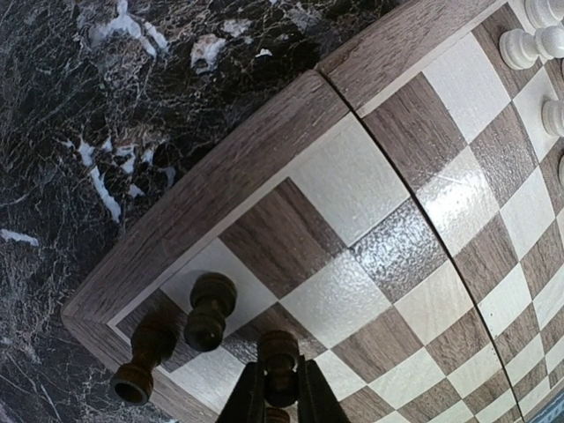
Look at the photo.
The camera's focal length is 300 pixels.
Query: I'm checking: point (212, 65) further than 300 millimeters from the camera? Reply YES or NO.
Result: NO
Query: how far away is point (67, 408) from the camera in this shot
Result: approximately 153 millimeters
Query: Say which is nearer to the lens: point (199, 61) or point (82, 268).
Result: point (199, 61)
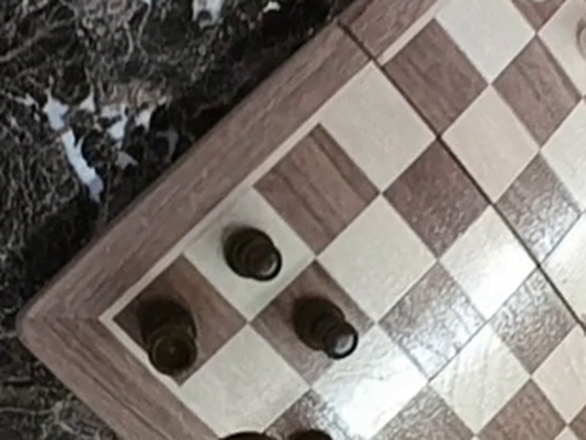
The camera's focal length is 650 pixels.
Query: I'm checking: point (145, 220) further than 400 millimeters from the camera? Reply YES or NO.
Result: NO
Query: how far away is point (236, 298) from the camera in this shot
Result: approximately 202 millimeters
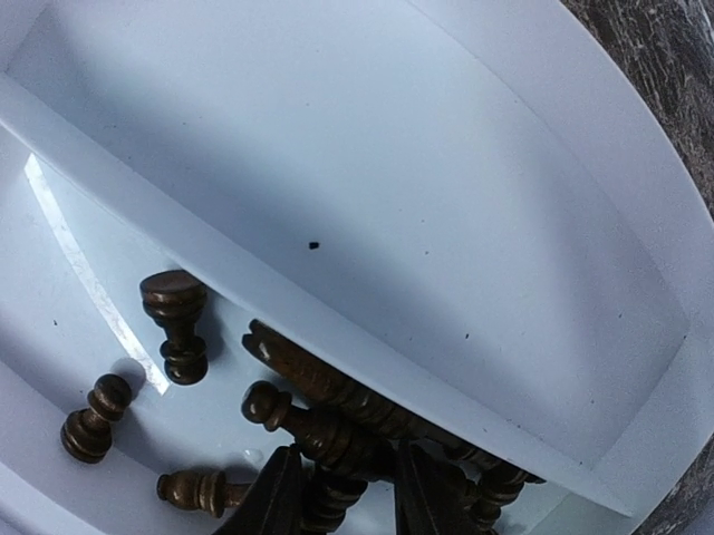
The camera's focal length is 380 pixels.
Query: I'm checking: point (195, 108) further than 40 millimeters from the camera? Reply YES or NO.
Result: YES
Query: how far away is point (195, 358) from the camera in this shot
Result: approximately 87 millimeters
